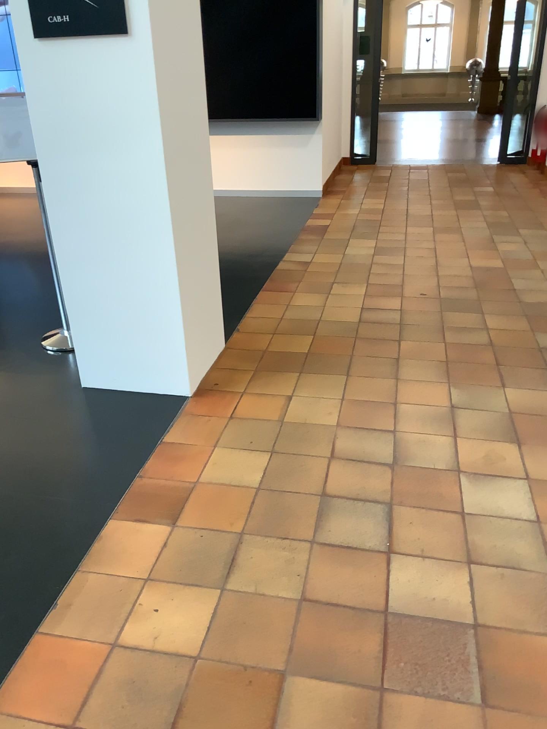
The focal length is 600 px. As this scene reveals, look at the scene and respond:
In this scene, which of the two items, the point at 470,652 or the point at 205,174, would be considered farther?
the point at 205,174

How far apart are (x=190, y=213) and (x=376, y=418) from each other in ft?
4.22

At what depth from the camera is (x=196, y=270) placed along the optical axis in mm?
2965

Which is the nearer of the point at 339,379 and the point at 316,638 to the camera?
the point at 316,638

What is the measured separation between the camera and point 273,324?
3.80 metres

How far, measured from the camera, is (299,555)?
200 cm

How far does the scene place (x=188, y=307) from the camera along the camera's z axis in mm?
2895

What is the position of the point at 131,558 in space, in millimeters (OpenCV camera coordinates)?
(-470, 671, 2012)

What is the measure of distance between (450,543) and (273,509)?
623 millimetres

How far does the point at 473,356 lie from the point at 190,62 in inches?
80.8

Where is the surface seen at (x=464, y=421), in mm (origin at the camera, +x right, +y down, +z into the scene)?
(858, 290, 2701)

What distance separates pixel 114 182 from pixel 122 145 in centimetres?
16

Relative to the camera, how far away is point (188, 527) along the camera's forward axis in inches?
84.4

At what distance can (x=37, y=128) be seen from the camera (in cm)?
259

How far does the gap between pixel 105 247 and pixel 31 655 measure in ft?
5.58

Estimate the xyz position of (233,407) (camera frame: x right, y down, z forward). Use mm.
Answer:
(-184, 242, 2883)

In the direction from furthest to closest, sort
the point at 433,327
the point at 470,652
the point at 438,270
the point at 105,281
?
the point at 438,270 > the point at 433,327 > the point at 105,281 > the point at 470,652

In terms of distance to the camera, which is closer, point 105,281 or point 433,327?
point 105,281

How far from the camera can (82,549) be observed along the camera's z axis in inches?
80.9

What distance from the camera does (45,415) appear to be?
287 cm

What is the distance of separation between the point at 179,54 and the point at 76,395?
65.8 inches

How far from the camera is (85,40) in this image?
236 centimetres

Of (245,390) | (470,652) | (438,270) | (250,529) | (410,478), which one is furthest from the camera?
(438,270)
